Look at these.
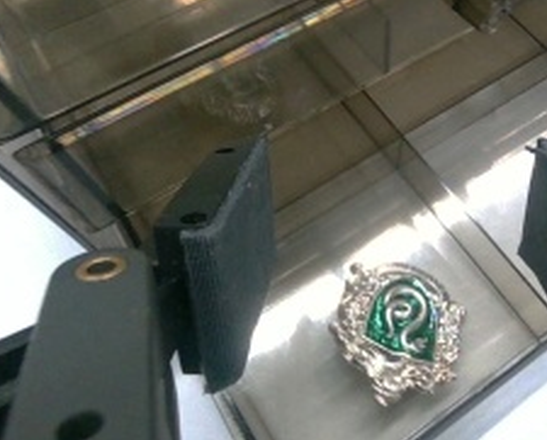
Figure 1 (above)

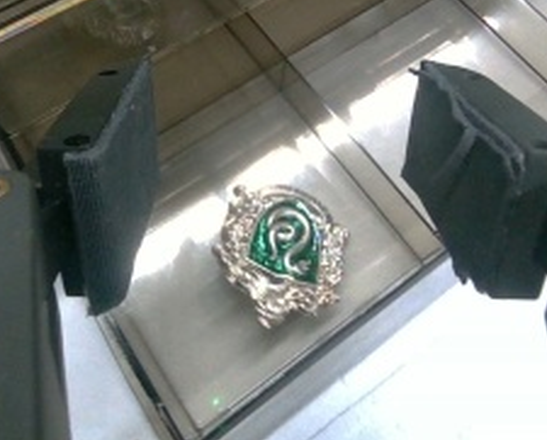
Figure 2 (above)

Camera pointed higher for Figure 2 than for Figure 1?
No
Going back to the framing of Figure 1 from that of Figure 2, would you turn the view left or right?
Left
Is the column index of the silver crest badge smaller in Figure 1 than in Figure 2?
No
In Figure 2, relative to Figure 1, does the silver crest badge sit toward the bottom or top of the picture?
Top
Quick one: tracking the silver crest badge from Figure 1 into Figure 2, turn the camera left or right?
Left
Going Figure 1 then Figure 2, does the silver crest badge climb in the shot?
Yes
